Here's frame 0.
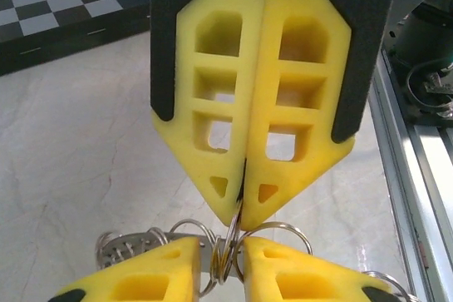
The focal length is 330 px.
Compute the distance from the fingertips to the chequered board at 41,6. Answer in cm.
44.7cm
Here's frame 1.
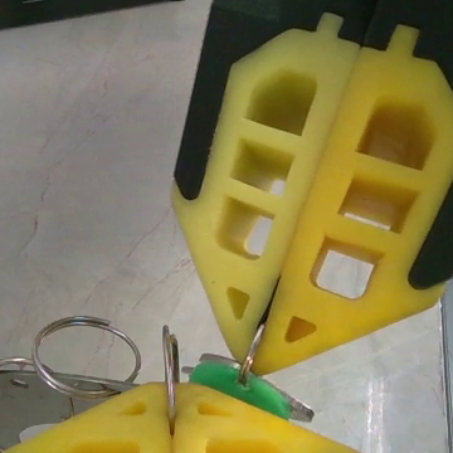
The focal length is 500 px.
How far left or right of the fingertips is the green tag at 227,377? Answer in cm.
Right 1.0cm
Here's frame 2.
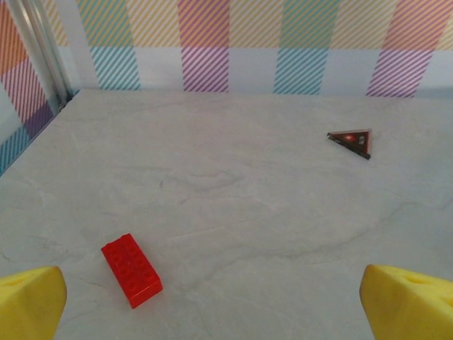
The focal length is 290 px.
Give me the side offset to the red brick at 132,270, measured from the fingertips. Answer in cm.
Left 7.0cm
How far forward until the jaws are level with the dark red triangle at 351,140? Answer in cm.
33.4cm
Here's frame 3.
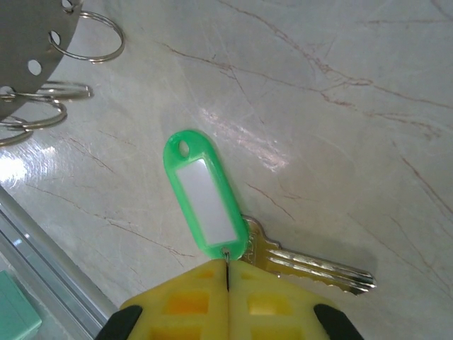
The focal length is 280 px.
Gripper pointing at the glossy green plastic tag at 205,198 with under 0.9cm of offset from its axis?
No
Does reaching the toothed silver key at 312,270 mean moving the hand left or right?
Right
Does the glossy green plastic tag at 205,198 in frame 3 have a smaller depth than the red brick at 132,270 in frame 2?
Yes
